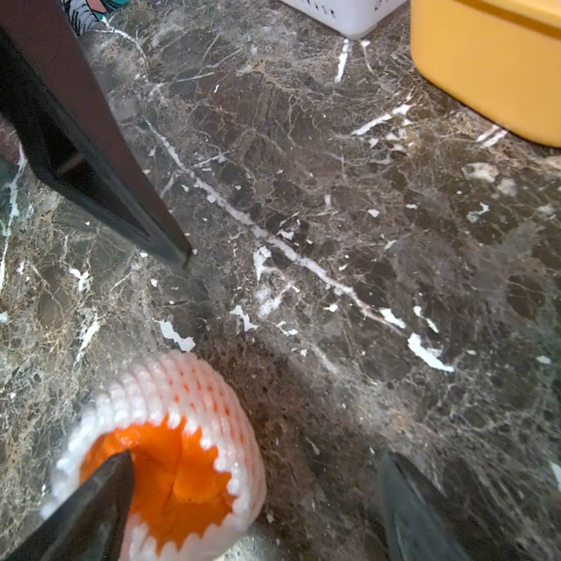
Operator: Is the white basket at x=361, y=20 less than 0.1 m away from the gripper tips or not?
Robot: no
